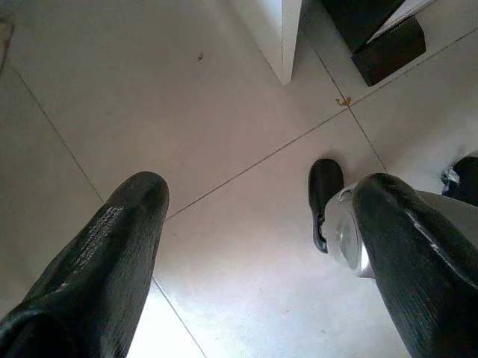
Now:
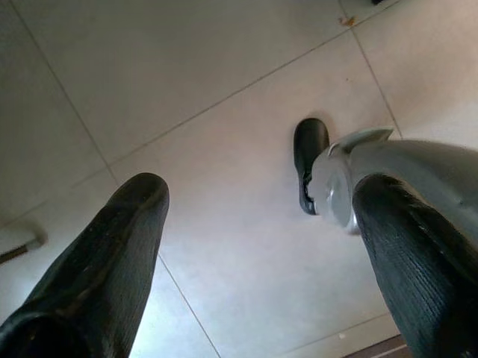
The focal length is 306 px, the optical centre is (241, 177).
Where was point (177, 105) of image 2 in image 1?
[191, 185]
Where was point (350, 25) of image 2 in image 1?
[348, 105]
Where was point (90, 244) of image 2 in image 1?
on the gripper
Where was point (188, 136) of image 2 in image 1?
[203, 212]
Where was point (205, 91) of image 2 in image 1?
[216, 171]
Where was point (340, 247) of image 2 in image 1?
[354, 308]
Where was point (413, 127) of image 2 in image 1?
hidden
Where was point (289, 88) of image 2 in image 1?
[294, 164]
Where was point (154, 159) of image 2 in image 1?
[173, 234]
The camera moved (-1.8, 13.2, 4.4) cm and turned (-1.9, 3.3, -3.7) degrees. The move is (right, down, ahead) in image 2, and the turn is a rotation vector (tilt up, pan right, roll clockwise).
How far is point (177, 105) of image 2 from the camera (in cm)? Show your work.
Match in image 1: (191, 185)
Lens distortion: small
Without the rotation = (191, 185) rotated by (1.9, -3.3, 3.7) degrees = (173, 171)
Parallax in y = 171 - 105 = 66 px
Pixels from centre = 171 - 177 = -6 px
Depth = (focal length × move down - pixels from centre × move ahead) / parallax = (306 × 13.2 - (-6) × 4.4) / 66 = (4039.2 - (-26.4)) / 66 = 4065.6 / 66 = 61.6 cm
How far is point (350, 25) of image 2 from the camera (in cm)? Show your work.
Match in image 1: (348, 105)
Lens distortion: small
Without the rotation = (348, 105) rotated by (1.9, -3.3, 3.7) degrees = (334, 102)
Parallax in y = 102 - 25 = 77 px
Pixels from centre = 102 - 177 = -75 px
Depth = (focal length × move down - pixels from centre × move ahead) / parallax = (306 × 13.2 - (-75) × 4.4) / 77 = (4039.2 - (-330)) / 77 = 4369.2 / 77 = 56.7 cm
